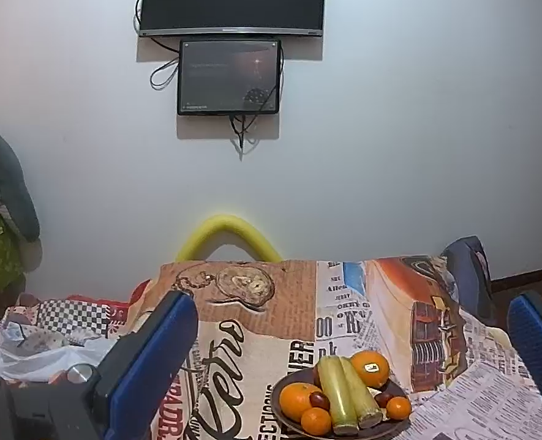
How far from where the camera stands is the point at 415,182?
5.271 ft

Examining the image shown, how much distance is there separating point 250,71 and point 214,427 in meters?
1.218

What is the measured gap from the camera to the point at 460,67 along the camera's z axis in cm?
147.4

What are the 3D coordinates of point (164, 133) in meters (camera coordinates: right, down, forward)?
(-0.441, -0.337, 1.458)

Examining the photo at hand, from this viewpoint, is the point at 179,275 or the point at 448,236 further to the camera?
the point at 448,236

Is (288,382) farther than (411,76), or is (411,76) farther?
(411,76)

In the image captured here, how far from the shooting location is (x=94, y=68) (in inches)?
53.43

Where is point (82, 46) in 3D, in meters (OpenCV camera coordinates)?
(-0.832, -0.684, 1.324)

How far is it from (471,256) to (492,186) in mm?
421

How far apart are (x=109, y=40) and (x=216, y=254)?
100.5 cm

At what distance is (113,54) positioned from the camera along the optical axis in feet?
4.427

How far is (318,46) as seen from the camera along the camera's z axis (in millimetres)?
1413

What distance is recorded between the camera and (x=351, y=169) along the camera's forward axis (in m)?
1.563

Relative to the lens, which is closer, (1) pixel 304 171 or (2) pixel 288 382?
(2) pixel 288 382

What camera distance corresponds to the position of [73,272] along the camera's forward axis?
1.573m

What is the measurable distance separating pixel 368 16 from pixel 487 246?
4.304 feet

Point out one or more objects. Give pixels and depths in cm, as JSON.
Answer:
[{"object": "dark round plate", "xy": [395, 426], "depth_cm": 41.5}]

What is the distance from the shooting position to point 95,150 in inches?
56.89
